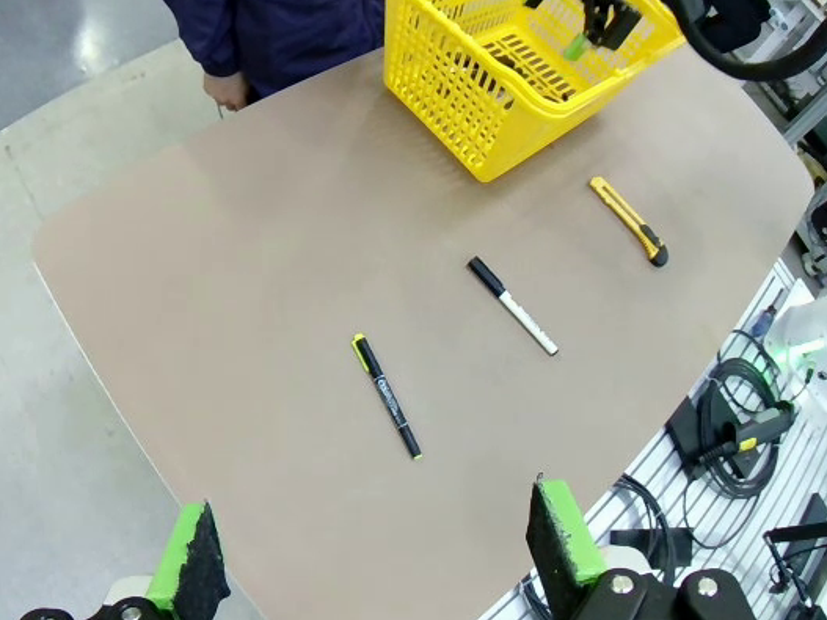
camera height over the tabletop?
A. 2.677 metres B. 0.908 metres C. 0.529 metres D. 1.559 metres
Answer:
C.
